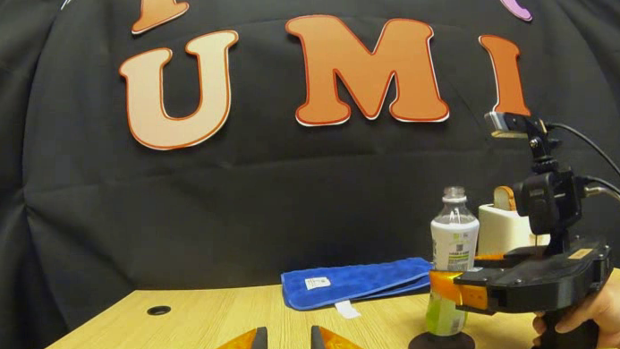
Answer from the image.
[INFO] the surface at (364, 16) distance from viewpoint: 0.608 m.
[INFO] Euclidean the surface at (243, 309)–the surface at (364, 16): 0.805 m.
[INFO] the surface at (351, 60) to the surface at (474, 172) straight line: 0.395 m.
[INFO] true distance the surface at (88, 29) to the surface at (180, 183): 0.629 m.
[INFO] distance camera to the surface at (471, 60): 0.609 m.
